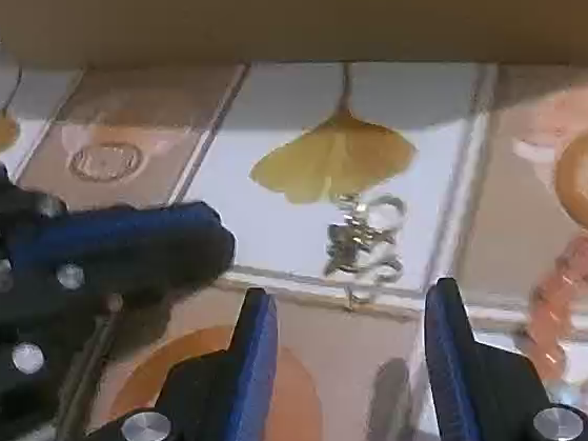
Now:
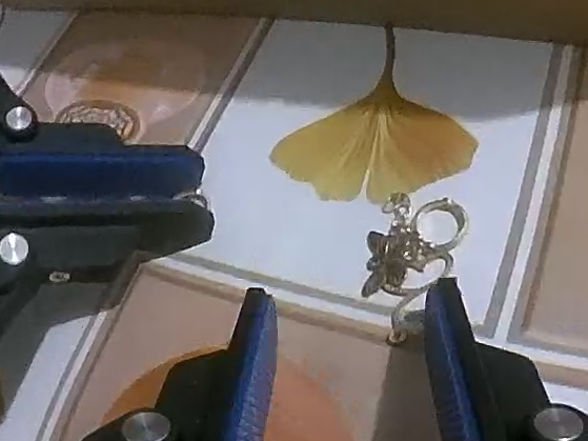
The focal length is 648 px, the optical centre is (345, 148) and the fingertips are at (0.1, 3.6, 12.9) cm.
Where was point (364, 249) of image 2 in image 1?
[325, 239]
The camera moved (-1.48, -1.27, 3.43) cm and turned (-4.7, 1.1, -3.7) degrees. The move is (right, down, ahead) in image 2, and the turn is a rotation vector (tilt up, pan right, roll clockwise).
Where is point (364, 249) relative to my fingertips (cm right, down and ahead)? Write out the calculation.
Match in image 1: (325, 239)
Lens distortion: small
With the camera's turn undone = (325, 239) rotated by (4.7, -1.1, 3.7) degrees = (309, 184)
Shift in y = 184 - 249 = -65 px
Pixels from centre = 184 - 148 = 36 px
Depth = (focal length × move down - pixels from centre × move ahead) / shift = (648 × (-1.27) - 36 × 3.43) / (-65) = (-822.96 - 123.48) / (-65) = -946.44 / (-65) = 14.6 cm
Right of the camera = (x - centre x) × depth / focal length = (364 - 345) × 14.6 / 648 = 0.4 cm
Down from the camera = (y - centre y) × depth / focal length = (249 - 148) × 14.6 / 648 = 2.3 cm
Offset = (right, down, depth) - fingertips = (0.4, 2.3, 14.6) - (0.1, 3.6, 12.9) = (0.3, -1.3, 1.7) cm
Between the fingers? no
